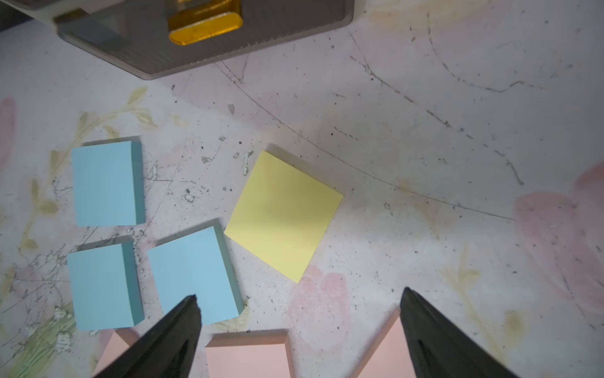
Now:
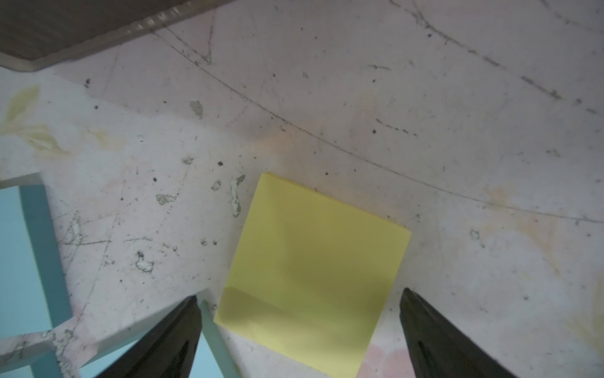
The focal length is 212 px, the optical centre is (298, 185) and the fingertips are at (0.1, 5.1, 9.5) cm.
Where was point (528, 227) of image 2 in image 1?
[422, 206]
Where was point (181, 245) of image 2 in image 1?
[212, 188]
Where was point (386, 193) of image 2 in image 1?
[335, 173]
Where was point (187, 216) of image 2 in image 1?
[217, 171]
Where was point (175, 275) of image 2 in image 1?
[205, 206]
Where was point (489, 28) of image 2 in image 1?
[409, 78]
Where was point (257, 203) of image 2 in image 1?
[257, 168]
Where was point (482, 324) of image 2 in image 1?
[386, 265]
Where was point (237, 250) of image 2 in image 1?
[242, 193]
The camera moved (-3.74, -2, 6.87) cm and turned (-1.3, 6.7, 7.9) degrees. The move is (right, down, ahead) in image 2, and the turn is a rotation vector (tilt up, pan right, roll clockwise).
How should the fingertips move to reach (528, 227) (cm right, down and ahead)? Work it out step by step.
Match in image 1: (422, 206)
Lens distortion: small
Corrected for the turn = (422, 206) rotated by (1.3, -6.7, -7.9) degrees = (392, 186)
Shift in x = 392 - 528 = -136 px
Pixels from centre = 392 - 298 = 94 px
Depth = (focal length * move right - pixels from centre * move ahead) / shift = (212 * (-3.74) - 94 * 6.87) / (-136) = (-792.88 - 645.78) / (-136) = -1438.66 / (-136) = 10.6 cm
Right of the camera = (x - centre x) * depth / focal length = (528 - 298) * 10.6 / 212 = 11.5 cm
Down from the camera = (y - centre y) * depth / focal length = (227 - 185) * 10.6 / 212 = 2.1 cm
From the fingertips = (right, down, depth) - fingertips = (11.5, 2.1, 10.6) - (0.1, 5.1, 9.5) = (11.4, -3.0, 1.1) cm
Between the fingers? no
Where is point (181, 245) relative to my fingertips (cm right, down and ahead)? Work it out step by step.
Match in image 1: (212, 188)
Lens distortion: small, but non-square pixels can throw off triangulation
Estimated depth: about 11.9 cm
Right of the camera: about -6.6 cm
Down from the camera: about 3.2 cm
From the fingertips = (right, down, depth) - fingertips = (-6.6, 3.2, 11.9) - (0.1, 5.1, 9.5) = (-6.7, -1.9, 2.4) cm
Between the fingers? no
